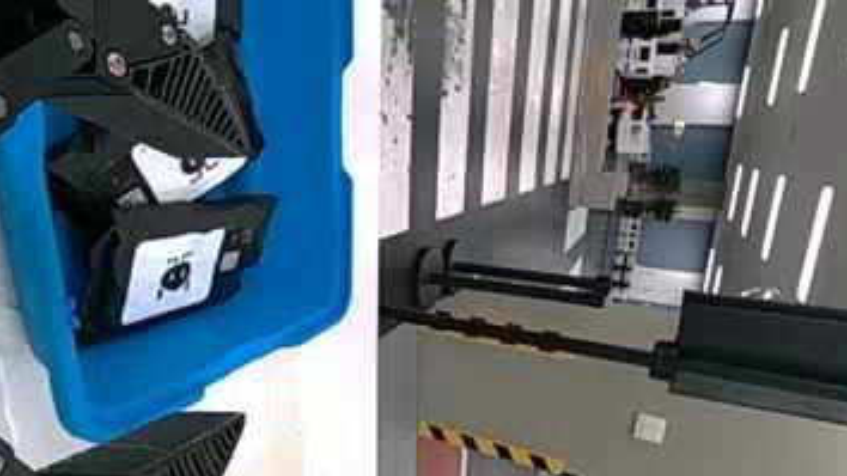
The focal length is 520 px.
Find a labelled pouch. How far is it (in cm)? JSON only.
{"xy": [178, 249], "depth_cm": 30.8}
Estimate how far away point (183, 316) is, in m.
0.357
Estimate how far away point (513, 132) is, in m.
3.764
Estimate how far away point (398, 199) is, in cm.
231.6
